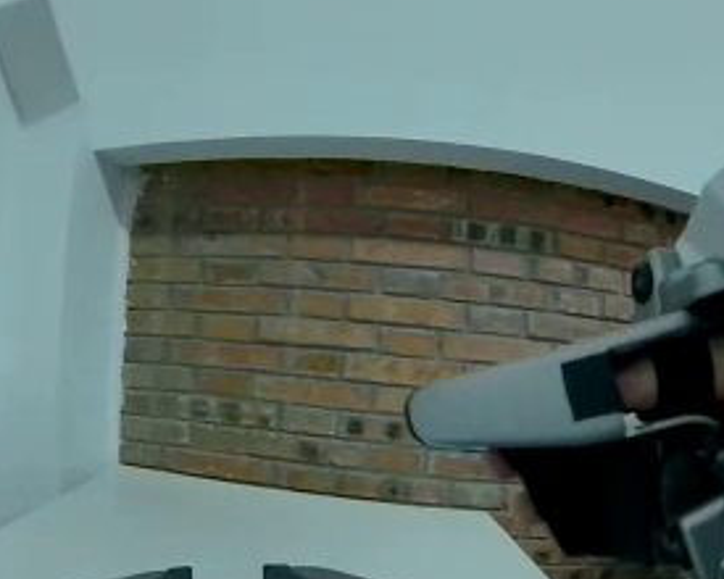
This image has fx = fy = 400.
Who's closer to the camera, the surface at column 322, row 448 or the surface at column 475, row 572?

surface at column 475, row 572

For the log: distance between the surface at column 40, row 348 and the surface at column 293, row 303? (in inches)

18.9

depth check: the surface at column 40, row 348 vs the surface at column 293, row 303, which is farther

surface at column 293, row 303

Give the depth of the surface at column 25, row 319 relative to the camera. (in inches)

20.5

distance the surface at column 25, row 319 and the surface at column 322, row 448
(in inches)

24.1

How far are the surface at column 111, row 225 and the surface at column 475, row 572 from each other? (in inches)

34.9

